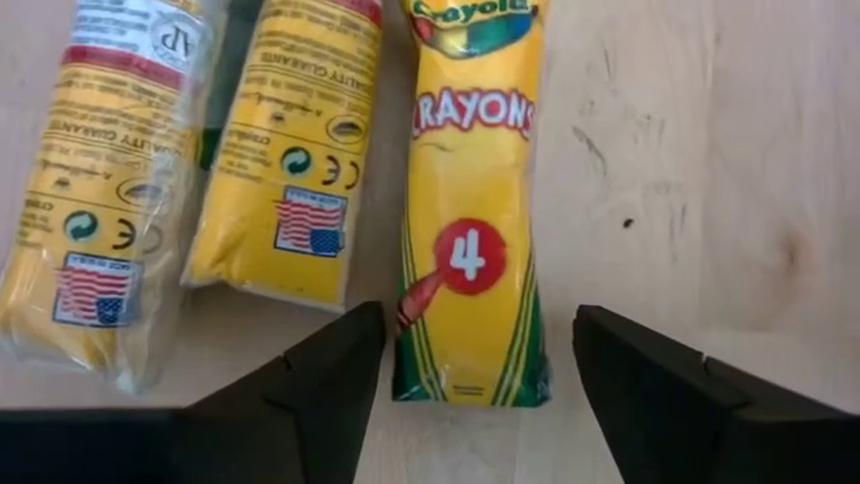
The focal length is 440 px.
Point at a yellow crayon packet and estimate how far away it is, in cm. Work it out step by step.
Position in the image: (273, 241)
Edge pixels: (223, 132), (362, 157)
Apparent size = sqrt((362 - 223)**2 + (157 - 132)**2) = 141 px
Actual size ~ 2.8 cm
Depth = focal length * actual size / apparent size = 440 * 2.8 / 141 = 8.7 cm
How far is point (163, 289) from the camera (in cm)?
9.3
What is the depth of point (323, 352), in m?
0.075
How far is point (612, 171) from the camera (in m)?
0.113
